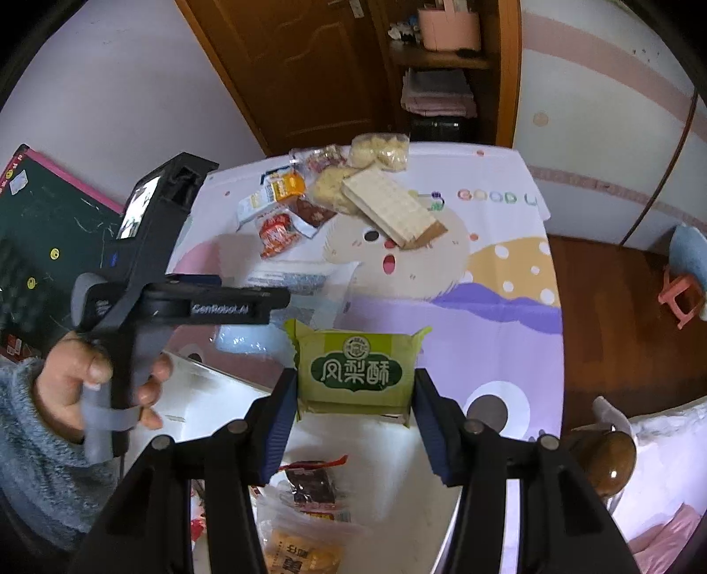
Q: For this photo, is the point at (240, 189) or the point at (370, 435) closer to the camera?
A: the point at (370, 435)
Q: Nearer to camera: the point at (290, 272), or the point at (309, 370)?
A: the point at (309, 370)
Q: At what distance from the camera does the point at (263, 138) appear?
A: 139.7 centimeters
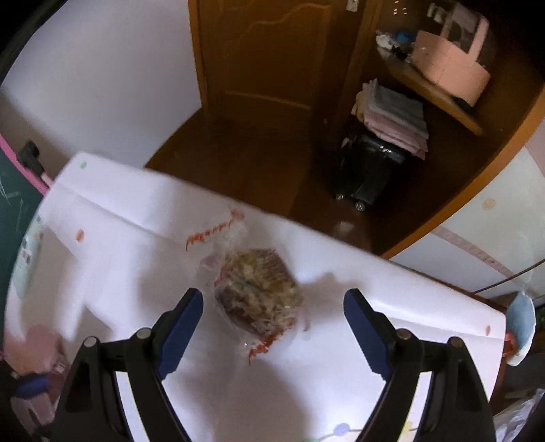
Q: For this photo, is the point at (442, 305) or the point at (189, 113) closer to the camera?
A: the point at (442, 305)
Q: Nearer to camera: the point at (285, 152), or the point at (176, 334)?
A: the point at (176, 334)
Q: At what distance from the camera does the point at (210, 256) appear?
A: 13.9 centimeters
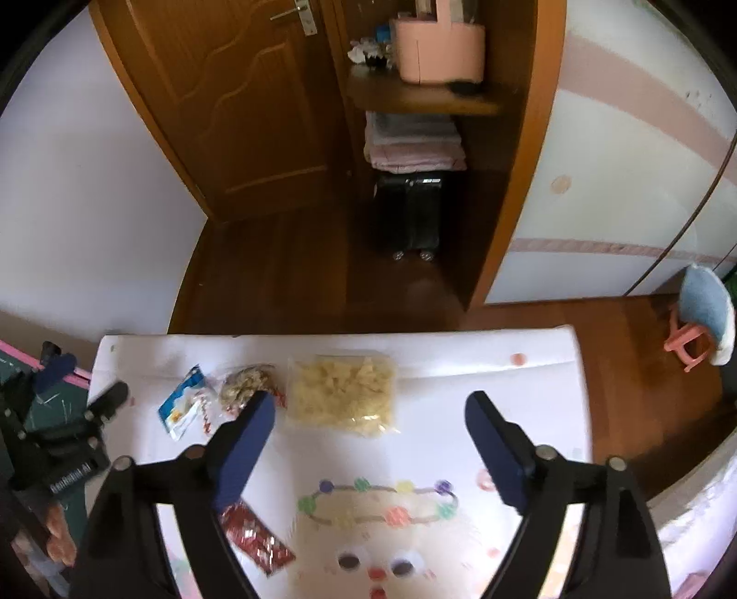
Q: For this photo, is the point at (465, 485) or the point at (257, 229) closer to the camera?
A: the point at (465, 485)
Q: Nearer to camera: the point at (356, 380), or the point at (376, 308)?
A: the point at (356, 380)
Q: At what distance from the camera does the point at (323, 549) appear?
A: 17.5 centimeters
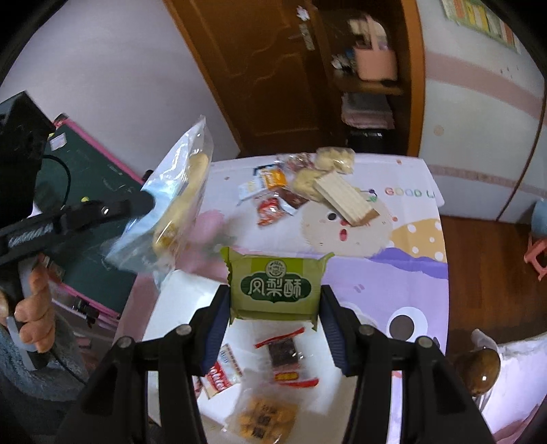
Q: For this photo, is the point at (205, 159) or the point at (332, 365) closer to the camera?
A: the point at (205, 159)
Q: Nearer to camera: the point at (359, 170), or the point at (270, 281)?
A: the point at (270, 281)
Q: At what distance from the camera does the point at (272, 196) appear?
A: 41.8 centimeters
